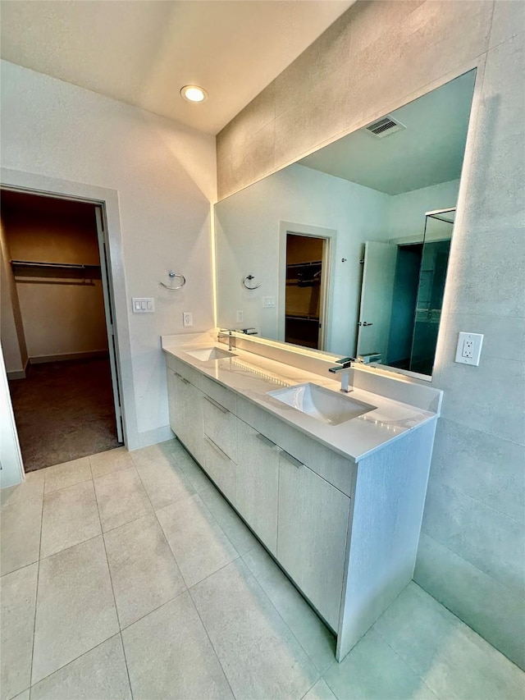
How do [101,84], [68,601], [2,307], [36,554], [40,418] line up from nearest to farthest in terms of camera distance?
[68,601] < [36,554] < [101,84] < [40,418] < [2,307]

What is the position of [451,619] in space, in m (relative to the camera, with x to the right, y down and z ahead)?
(0.79, 1.12, 1.17)

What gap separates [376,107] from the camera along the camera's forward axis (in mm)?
1188

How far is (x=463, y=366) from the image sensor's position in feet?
3.43

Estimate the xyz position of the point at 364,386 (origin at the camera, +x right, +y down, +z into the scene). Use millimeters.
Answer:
(501, 181, 1372)

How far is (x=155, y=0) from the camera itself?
1.23m

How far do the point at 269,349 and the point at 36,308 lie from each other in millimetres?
4948

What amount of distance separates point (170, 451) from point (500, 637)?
6.96ft

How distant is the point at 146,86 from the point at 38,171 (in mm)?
851

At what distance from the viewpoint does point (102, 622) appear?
1.14 meters

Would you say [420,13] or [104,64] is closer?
[420,13]

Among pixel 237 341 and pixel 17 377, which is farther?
pixel 17 377

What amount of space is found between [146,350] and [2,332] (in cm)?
318

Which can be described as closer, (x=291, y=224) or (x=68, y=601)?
(x=68, y=601)

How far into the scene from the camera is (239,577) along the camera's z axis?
52.0 inches

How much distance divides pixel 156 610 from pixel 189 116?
2.94m

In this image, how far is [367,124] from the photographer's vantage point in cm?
123

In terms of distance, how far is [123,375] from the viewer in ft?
7.18

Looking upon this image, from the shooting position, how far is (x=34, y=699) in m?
0.92

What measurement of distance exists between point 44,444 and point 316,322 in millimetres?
2540

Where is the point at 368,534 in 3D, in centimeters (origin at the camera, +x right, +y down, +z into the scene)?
(36, 63, 96)

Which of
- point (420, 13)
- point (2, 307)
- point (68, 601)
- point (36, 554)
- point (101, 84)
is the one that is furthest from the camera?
point (2, 307)

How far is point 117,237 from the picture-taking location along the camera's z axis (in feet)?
6.59
